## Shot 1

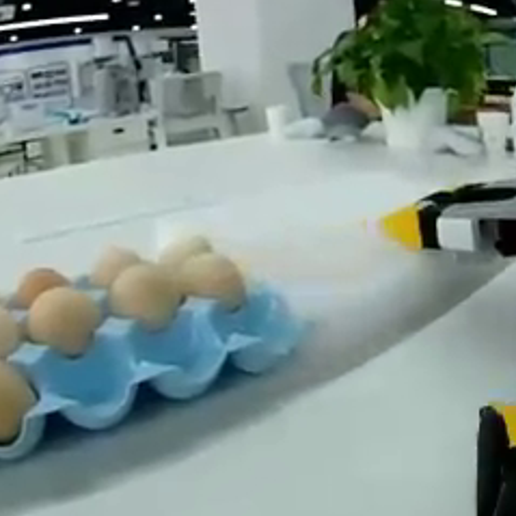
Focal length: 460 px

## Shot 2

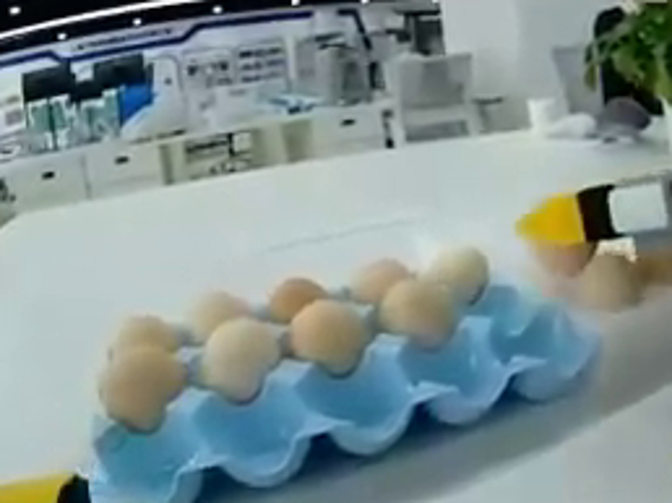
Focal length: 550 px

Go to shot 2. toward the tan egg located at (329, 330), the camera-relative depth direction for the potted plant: closer
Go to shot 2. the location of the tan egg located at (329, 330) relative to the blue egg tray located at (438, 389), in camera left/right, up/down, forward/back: 1.9 inches left, 0.7 inches up and 1.5 inches forward
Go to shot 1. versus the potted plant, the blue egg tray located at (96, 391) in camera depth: closer
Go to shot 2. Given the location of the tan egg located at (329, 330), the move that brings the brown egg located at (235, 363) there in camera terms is 1.7 inches right, 0.6 inches up and 0.6 inches forward.
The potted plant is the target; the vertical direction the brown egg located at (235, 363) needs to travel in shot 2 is up.
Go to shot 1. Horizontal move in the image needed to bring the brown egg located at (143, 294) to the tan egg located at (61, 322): left.
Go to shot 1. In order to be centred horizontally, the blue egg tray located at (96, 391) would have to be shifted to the right.
